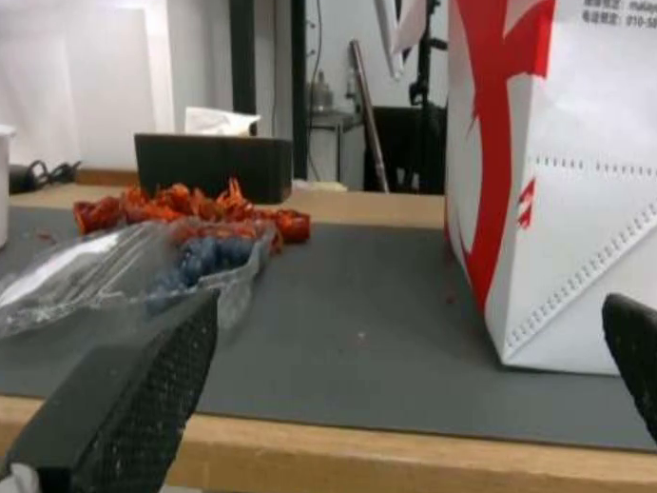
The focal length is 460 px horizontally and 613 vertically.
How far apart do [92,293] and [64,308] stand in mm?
18

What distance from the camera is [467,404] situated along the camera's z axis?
0.810 ft

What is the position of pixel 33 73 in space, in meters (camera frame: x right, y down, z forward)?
(-0.553, -0.242, 0.936)

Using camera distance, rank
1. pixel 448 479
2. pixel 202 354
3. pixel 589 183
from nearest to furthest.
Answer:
pixel 202 354
pixel 448 479
pixel 589 183

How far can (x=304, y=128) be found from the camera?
1.538 m

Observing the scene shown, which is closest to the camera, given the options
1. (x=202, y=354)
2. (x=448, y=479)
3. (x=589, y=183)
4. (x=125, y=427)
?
(x=125, y=427)

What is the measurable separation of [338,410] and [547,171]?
0.508 feet

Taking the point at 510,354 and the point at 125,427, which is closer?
the point at 125,427

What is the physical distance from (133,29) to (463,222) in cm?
70.3

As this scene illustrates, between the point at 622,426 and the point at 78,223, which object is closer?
the point at 622,426

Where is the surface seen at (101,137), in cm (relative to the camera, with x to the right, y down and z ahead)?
(-41.8, -15.0, 90.6)

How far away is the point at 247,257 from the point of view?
41.3cm

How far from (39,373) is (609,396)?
335mm

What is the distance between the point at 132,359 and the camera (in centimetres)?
8.9

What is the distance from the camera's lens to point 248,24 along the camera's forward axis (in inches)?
38.75

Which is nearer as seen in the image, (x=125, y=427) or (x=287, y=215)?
(x=125, y=427)

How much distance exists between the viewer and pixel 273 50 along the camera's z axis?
47.04 inches

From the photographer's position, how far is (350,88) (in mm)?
2701

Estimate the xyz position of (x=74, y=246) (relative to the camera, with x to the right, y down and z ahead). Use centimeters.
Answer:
(-20.3, 0.1, 39.1)

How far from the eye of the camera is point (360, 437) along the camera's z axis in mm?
230

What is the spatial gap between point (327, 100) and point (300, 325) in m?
1.779

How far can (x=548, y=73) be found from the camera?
0.248 metres

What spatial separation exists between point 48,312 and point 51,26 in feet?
2.514
